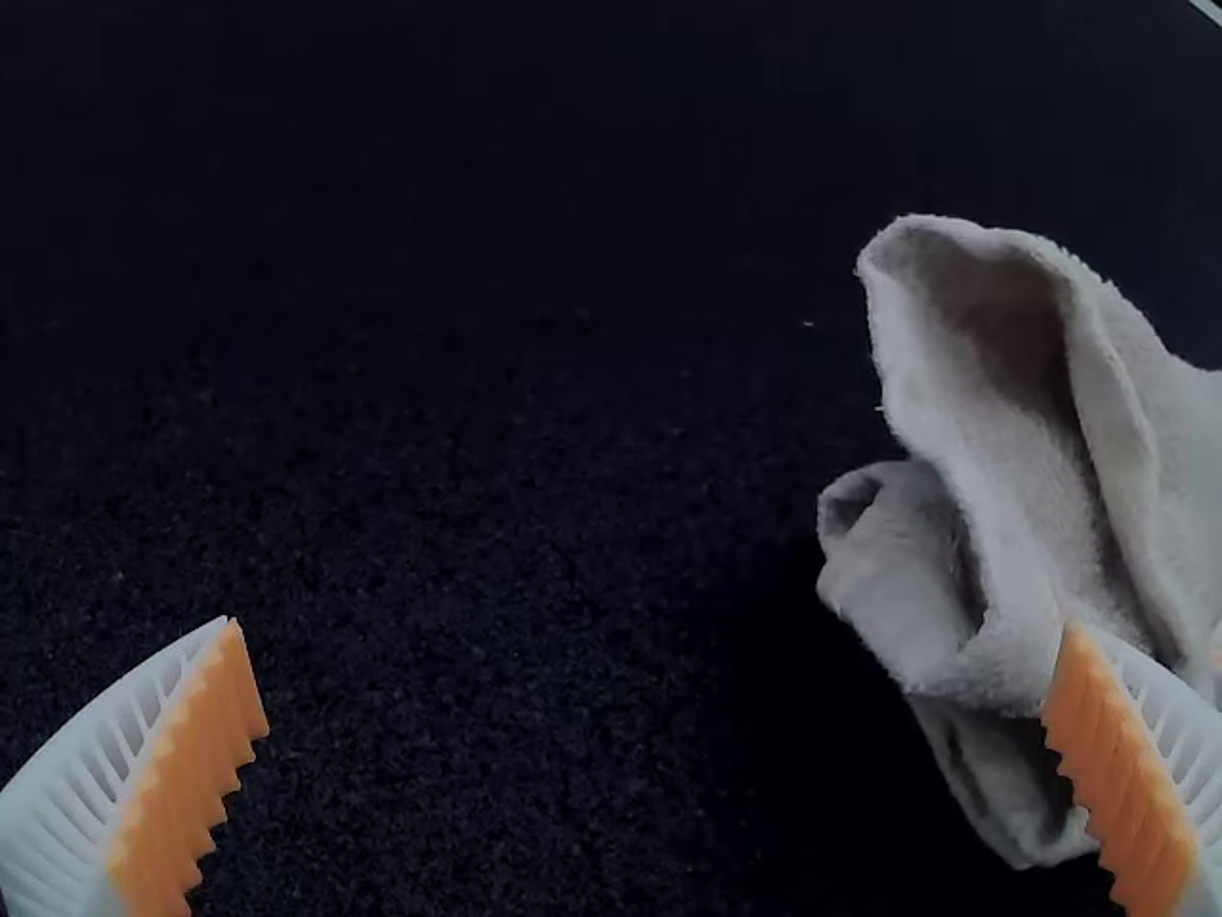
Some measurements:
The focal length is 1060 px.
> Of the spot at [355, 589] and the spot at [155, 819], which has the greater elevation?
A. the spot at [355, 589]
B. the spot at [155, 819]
B.
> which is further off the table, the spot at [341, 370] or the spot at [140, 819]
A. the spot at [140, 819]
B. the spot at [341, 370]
A.
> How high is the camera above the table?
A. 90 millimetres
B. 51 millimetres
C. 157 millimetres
C.
